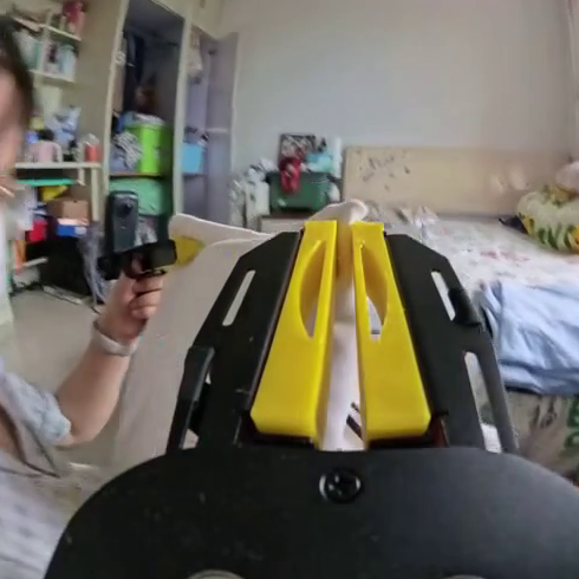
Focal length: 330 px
[request] I need the depth offset of the spot at column 553, row 114 relative to the spot at column 407, row 257, please. Report lengths in centimeters. Round it. Tell me briefly.
[reply] Approximately 181 centimeters.
[request] Depth estimate for the spot at column 565, row 79, please. Report lengths in centimeters. Round it. Answer in a sentence.
[reply] It's about 176 centimeters away.
[request] Estimate depth: the spot at column 279, row 134. Report lengths in centimeters. Round it. Tell me briefly.
[reply] Estimated at 285 centimeters.
